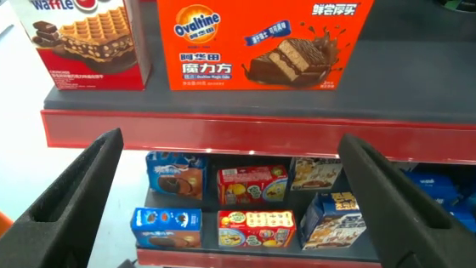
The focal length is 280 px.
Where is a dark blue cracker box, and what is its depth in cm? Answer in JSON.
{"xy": [163, 226], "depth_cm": 51.9}
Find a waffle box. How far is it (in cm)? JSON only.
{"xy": [84, 32], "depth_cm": 23.6}
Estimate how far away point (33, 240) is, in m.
0.073
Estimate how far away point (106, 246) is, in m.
1.114
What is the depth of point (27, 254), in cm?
7.0
